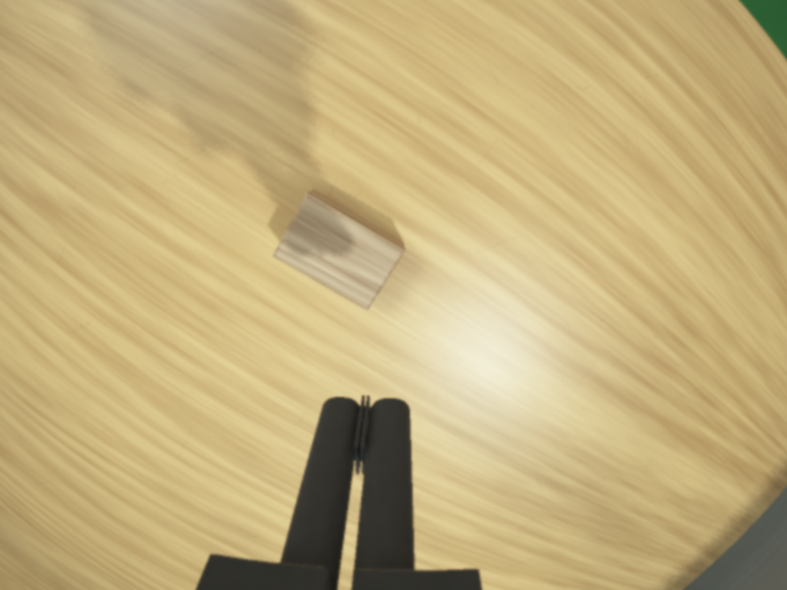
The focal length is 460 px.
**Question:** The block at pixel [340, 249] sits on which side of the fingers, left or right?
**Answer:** It's left for the block at pixel [340, 249].

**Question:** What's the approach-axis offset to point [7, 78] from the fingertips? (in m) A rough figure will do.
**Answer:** I'd say 0.09 m.

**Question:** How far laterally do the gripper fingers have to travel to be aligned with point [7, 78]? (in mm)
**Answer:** Close to 222 mm to the left.

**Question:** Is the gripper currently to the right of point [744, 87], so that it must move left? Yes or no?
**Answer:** no

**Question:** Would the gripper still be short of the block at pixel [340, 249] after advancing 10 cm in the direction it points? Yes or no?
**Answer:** no

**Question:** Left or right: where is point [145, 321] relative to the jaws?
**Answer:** I'm going with left.

